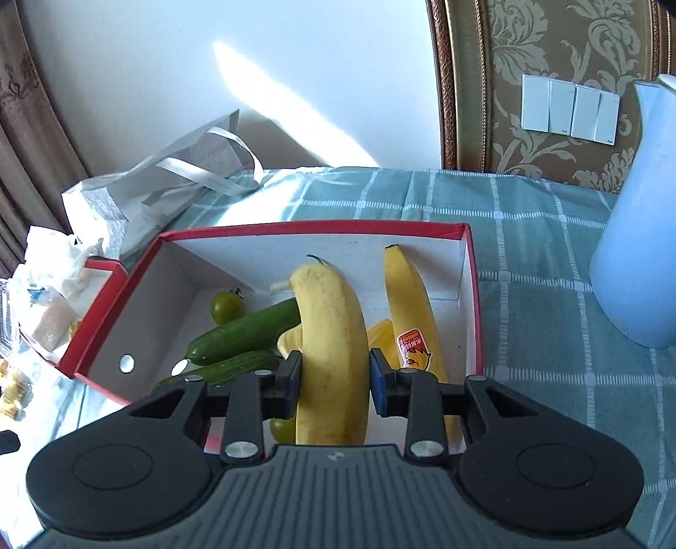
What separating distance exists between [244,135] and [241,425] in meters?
0.732

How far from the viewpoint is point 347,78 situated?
0.500 metres

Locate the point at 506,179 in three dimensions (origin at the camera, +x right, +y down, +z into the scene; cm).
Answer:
(24.6, -14.7, 39.1)

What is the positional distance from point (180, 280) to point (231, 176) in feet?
1.032

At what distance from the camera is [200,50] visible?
505mm

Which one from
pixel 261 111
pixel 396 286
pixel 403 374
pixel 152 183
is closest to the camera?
pixel 403 374

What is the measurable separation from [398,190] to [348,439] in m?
0.369

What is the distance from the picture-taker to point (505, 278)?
28.6cm

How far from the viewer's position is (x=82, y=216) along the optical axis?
45.9 cm

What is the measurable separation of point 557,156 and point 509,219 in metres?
0.208

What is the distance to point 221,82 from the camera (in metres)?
0.566

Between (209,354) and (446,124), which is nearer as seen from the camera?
(209,354)

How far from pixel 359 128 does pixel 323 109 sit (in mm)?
84

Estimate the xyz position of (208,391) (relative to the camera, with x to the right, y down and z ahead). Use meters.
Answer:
(-0.038, 0.033, 0.084)

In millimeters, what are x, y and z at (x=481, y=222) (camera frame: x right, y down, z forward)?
(174, -70, 346)

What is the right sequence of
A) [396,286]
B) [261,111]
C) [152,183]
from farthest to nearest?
[261,111]
[152,183]
[396,286]

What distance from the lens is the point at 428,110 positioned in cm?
49.7

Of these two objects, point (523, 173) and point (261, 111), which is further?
point (261, 111)

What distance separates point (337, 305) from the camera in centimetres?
13.5

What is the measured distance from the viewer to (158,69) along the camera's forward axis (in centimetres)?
55.6

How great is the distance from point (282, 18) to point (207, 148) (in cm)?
29.5

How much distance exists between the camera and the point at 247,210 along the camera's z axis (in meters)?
0.463

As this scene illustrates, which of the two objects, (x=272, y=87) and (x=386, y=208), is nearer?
(x=386, y=208)
